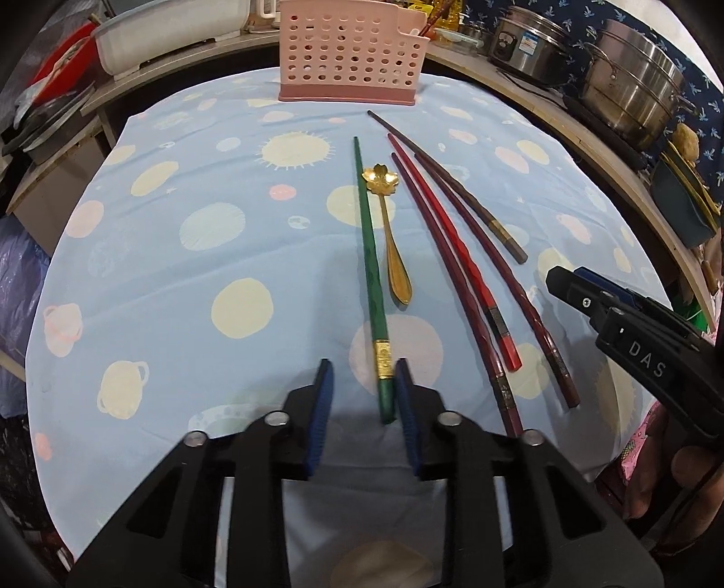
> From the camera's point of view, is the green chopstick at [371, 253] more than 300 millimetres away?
no
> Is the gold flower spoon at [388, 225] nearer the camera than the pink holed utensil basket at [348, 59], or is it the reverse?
the gold flower spoon
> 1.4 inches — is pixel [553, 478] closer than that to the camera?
no
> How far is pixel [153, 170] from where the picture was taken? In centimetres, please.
around 19.5 centimetres
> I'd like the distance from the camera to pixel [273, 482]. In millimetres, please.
around 52 millimetres
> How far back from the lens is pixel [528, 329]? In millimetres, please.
around 152 millimetres
